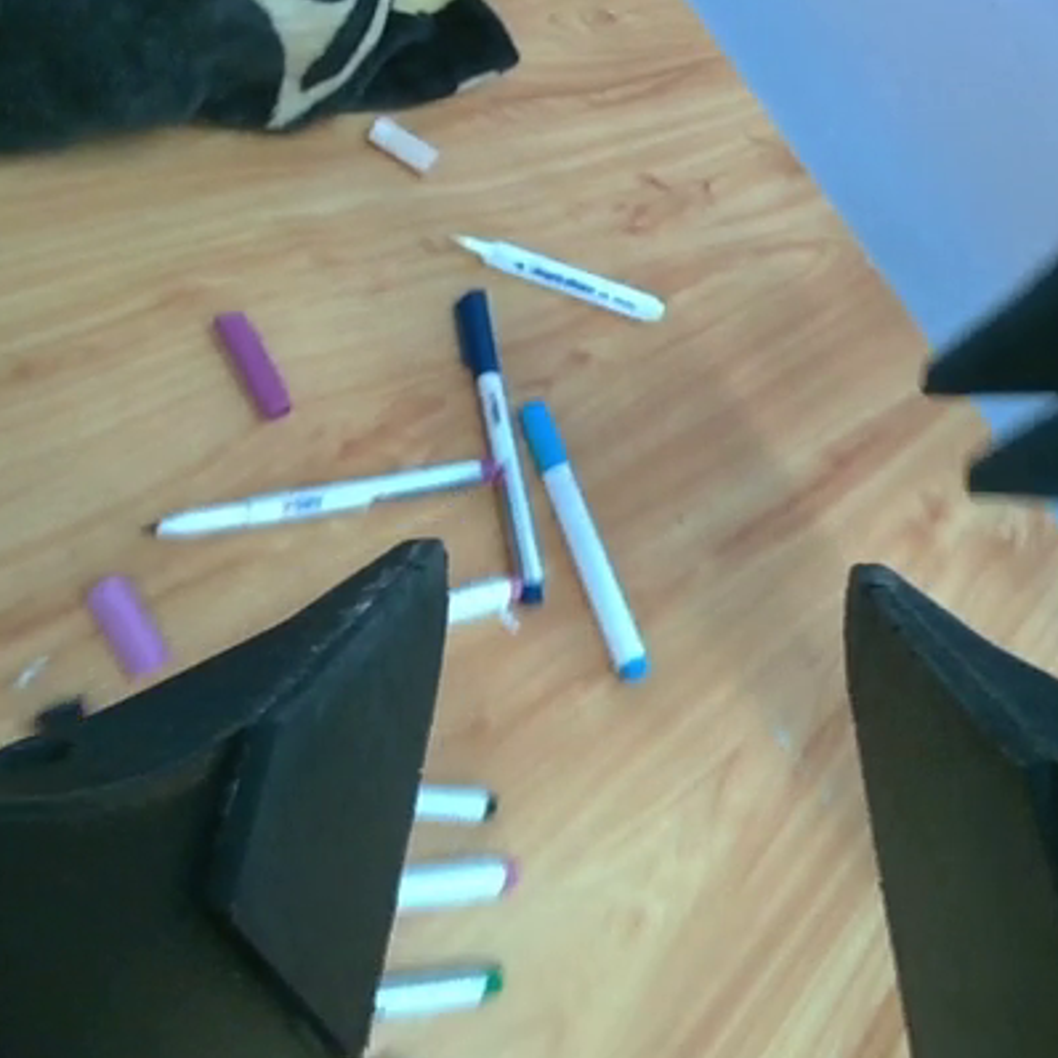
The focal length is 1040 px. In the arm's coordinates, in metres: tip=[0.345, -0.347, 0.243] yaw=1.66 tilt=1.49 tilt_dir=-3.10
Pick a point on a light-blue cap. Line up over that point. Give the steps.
Light-blue cap: pixel (538, 423)
Where the gripper would land: (236, 865)
Error right in the image ≈ 0.077 m
Error up in the image ≈ 0.188 m
Image right, in the arm's axes = (cos(yaw), sin(yaw)) = (cos(1.66), sin(1.66)) = (-0.089, 0.996)
Image up, in the arm's axes = (-sin(yaw), cos(yaw)) = (-0.996, -0.089)
Move = error right * image right + error up * image up = 0.077 * (-0.089, 0.996) + 0.188 * (-0.996, -0.089) = (-0.194, 0.060) m
Goal = tip + move = (0.345, -0.347) + (-0.194, 0.060) = (0.151, -0.287) m
Distance to move = sqrt((-0.194)^2 + 0.060^2) = 0.203 m
Already lined up (within 0.02 m)? 0.203 >= 0.02, so no
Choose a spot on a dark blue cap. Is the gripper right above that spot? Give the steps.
Dark blue cap: pixel (474, 320)
Where the gripper would land: (236, 865)
Error right in the image ≈ 0.041 m
Error up in the image ≈ 0.226 m
Image right, in the arm's axes = (cos(yaw), sin(yaw)) = (cos(1.66), sin(1.66)) = (-0.089, 0.996)
Image up, in the arm's axes = (-sin(yaw), cos(yaw)) = (-0.996, -0.089)
Move = error right * image right + error up * image up = 0.041 * (-0.089, 0.996) + 0.226 * (-0.996, -0.089) = (-0.229, 0.021) m
Goal = tip + move = (0.345, -0.347) + (-0.229, 0.021) = (0.116, -0.326) m
Distance to move = sqrt((-0.229)^2 + 0.021^2) = 0.230 m
Lined up (within 0.02 m)? 0.230 >= 0.02, so no
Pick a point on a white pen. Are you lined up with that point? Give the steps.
White pen: pixel (610, 293)
Where the gripper would land: (236, 865)
Error right in the image ≈ 0.107 m
Error up in the image ≈ 0.275 m
Image right, in the arm's axes = (cos(yaw), sin(yaw)) = (cos(1.66), sin(1.66)) = (-0.089, 0.996)
Image up, in the arm's axes = (-sin(yaw), cos(yaw)) = (-0.996, -0.089)
Move = error right * image right + error up * image up = 0.107 * (-0.089, 0.996) + 0.275 * (-0.996, -0.089) = (-0.283, 0.082) m
Goal = tip + move = (0.345, -0.347) + (-0.283, 0.082) = (0.062, -0.265) m
Distance to move = sqrt((-0.283)^2 + 0.082^2) = 0.295 m
Lined up (within 0.02 m)? 0.295 >= 0.02, so no
